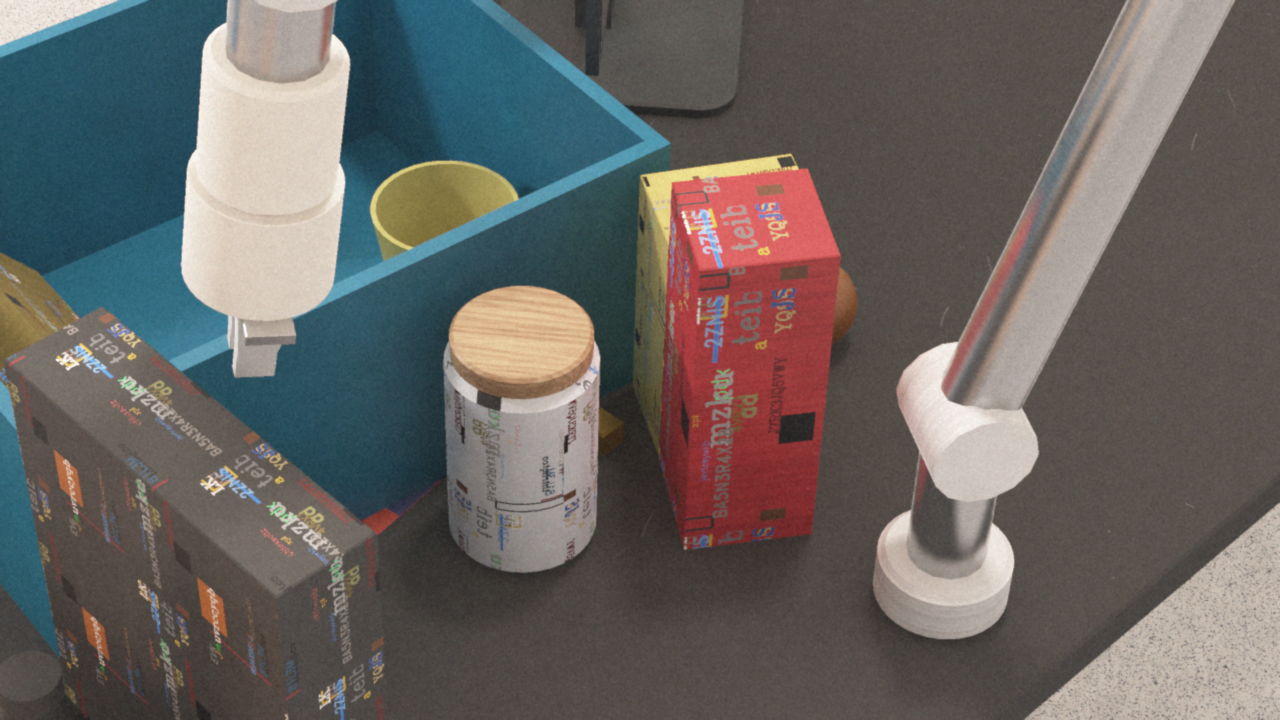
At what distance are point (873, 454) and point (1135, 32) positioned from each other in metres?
0.398

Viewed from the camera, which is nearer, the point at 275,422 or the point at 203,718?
the point at 203,718

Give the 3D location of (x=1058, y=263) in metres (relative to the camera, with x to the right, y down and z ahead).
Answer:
(0.202, -0.047, 1.248)

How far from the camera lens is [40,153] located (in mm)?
1543

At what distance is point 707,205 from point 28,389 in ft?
1.224

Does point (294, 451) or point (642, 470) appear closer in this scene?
point (294, 451)

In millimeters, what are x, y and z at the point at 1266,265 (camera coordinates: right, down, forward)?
(398, -60, 1642)

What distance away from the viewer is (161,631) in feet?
3.860

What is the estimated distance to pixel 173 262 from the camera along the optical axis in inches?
63.41

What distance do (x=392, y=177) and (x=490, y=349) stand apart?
241mm

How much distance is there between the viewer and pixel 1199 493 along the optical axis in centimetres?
149.1

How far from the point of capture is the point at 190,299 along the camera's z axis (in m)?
1.586

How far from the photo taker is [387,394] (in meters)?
1.408

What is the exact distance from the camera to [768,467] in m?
1.414

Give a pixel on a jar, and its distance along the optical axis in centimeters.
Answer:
[522, 428], 134.8 centimeters

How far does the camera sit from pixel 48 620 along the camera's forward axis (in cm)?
136.3

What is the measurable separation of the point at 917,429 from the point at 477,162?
0.410 m

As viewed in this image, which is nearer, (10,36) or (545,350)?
(545,350)
